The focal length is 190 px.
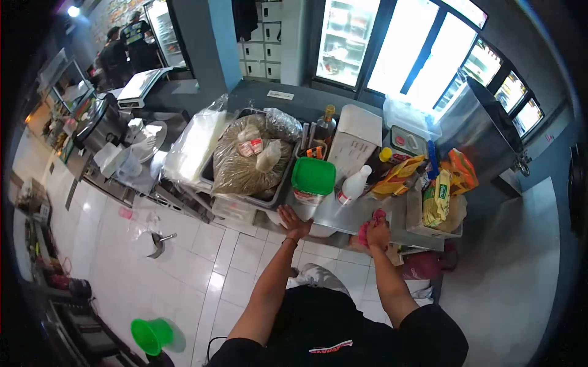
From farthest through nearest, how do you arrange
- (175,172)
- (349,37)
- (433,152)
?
1. (349,37)
2. (175,172)
3. (433,152)

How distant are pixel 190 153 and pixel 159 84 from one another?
67.2 centimetres

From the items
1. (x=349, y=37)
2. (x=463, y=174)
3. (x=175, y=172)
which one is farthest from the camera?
(x=349, y=37)

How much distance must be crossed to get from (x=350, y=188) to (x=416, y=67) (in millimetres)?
1578

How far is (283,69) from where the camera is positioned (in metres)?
1.75

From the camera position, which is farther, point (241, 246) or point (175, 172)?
point (241, 246)

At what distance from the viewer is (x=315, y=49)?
151.7 cm

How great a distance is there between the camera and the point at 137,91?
73.2 cm

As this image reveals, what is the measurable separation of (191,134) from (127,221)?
1.79m

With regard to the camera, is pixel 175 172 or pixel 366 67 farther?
pixel 366 67

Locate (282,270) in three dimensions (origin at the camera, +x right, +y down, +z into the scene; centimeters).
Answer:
(-3.8, 21.8, 47.0)

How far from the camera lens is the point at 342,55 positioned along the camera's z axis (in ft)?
5.50

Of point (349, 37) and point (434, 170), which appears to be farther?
point (349, 37)

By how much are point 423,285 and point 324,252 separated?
1116mm

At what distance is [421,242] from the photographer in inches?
29.20

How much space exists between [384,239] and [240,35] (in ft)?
7.93

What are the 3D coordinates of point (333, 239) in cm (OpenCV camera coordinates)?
(28.2, 38.3, 137.5)

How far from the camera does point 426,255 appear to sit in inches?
41.34

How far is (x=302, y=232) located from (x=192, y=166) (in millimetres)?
506

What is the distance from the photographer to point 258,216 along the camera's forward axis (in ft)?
4.85

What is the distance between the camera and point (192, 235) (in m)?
1.49

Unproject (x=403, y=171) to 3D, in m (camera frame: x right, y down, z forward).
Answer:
(0.347, -0.057, 0.541)

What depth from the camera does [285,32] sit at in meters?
1.36
